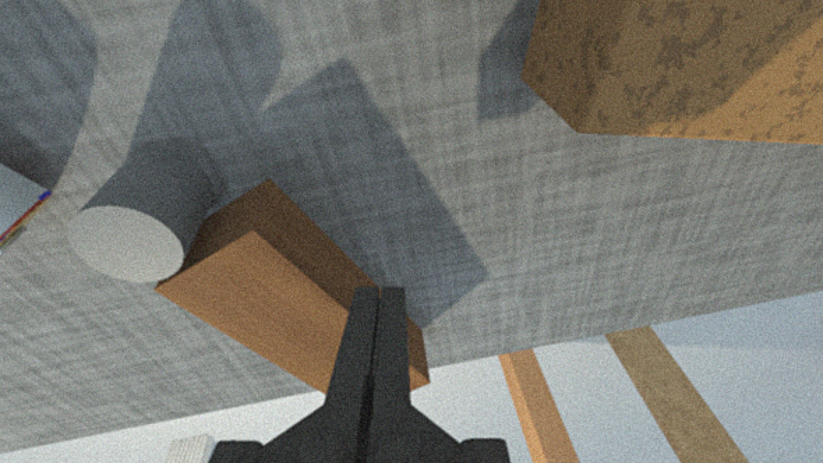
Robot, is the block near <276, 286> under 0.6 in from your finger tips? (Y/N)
N
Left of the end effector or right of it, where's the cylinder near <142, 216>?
left
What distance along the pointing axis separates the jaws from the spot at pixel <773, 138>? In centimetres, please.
~0.6 cm
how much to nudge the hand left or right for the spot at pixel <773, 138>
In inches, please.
right: 3.5 in
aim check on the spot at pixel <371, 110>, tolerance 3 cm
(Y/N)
N
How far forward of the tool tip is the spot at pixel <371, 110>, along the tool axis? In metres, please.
~0.033 m
